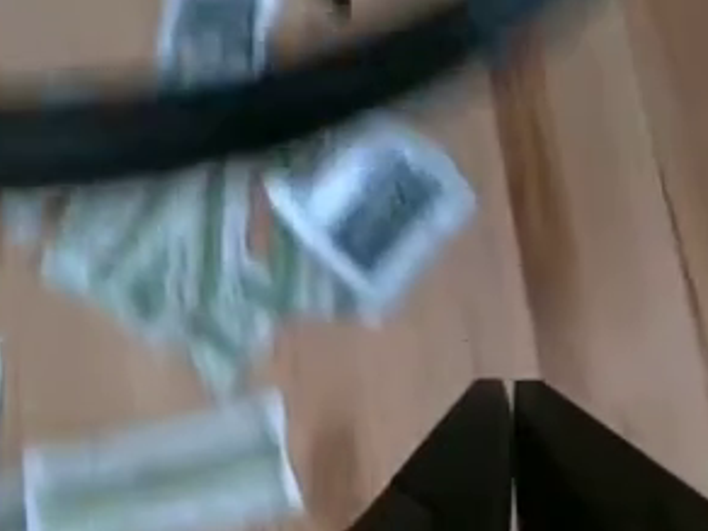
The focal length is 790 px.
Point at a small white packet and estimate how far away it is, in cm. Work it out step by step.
Location: (384, 202)
Edges: (315, 255), (440, 148)
Apparent size = √((440 - 315)² + (255 - 148)²) = 165 px
Real size ≈ 5.1 cm
Depth = focal length · real size / apparent size = 790 · 5.1 / 165 = 24.4 cm
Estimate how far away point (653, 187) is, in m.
0.227
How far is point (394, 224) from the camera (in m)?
0.243
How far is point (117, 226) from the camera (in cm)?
26.6
